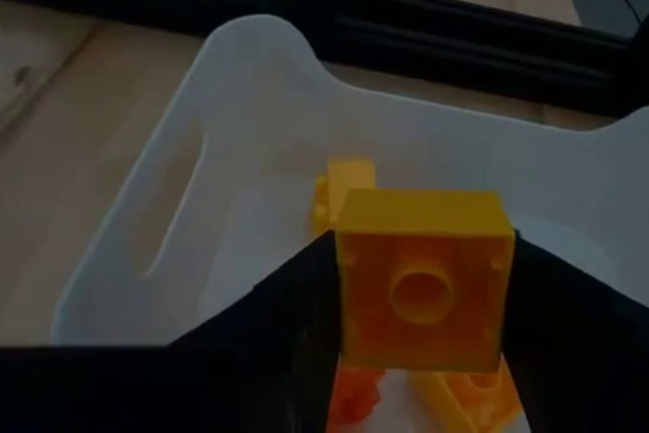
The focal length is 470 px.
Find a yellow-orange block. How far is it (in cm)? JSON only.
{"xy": [426, 241], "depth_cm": 8.4}
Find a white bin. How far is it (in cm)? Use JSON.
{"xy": [617, 191], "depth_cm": 19.9}
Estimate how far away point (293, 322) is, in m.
0.07
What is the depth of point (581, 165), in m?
0.20
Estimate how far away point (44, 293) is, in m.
0.17
